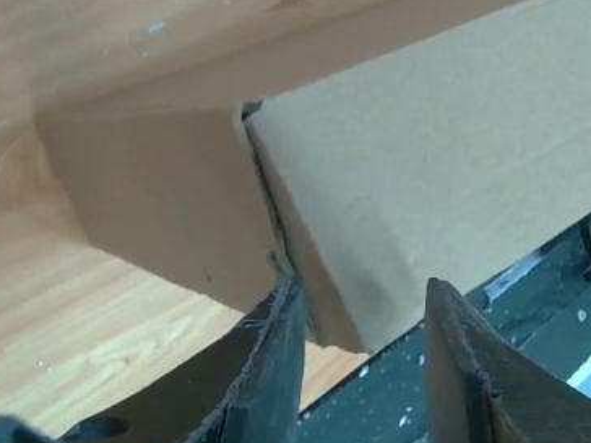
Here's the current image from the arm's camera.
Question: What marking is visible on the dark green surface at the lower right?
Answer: The dark green surface is marked with scattered pale specks and patches.

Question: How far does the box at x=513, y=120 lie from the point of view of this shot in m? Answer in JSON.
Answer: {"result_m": 0.177}

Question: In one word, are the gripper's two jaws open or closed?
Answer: Open

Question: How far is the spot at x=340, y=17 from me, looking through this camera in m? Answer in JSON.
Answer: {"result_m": 0.372}

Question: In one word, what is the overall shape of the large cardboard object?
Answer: Rectangular

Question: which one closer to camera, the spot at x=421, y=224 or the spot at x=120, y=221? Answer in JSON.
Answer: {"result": "spot at x=421, y=224"}

